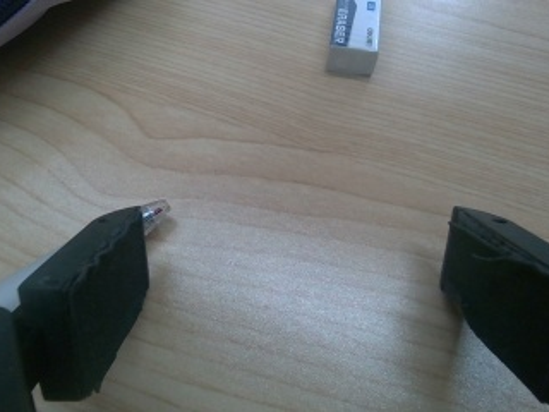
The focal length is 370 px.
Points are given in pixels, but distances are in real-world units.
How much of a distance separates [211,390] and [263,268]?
0.108ft

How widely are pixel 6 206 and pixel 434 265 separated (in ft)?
0.421

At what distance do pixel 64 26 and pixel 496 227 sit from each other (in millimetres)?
172

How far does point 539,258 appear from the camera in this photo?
0.218ft

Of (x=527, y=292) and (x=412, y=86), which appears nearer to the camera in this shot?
(x=527, y=292)

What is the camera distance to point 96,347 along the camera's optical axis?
0.064 metres

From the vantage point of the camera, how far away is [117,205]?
112mm

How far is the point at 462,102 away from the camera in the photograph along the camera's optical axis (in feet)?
0.445

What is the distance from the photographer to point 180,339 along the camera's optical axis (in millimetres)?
94

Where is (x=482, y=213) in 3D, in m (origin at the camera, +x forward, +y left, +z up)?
(0.085, -0.047, -0.002)

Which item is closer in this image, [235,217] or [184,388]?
[184,388]

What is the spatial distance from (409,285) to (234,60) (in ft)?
0.335

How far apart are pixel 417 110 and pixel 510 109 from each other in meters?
0.033

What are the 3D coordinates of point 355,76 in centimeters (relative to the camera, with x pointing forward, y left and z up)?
(14.1, -3.0, 4.9)

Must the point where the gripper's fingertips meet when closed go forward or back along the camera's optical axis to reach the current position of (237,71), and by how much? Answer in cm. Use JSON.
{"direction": "forward", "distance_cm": 2.8}

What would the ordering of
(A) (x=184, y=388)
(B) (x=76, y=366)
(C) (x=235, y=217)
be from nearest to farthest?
(B) (x=76, y=366) < (A) (x=184, y=388) < (C) (x=235, y=217)

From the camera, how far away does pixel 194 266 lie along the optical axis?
10.3cm

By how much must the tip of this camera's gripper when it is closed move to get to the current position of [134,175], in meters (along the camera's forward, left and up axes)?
(0.005, 0.049, 0.016)

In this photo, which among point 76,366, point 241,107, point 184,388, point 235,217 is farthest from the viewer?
point 241,107

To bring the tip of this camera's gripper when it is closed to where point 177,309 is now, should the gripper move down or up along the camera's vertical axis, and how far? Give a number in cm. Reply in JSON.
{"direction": "down", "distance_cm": 2.1}

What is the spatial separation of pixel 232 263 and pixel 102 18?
125mm

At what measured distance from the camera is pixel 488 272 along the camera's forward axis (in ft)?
0.247

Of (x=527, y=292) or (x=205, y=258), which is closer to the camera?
(x=527, y=292)

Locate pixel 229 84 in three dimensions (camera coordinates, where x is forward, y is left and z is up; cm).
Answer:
(13.7, 1.7, 4.5)

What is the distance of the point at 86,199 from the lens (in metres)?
0.113

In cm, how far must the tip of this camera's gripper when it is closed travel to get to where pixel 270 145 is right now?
3.0

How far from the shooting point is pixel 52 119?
12.8 centimetres
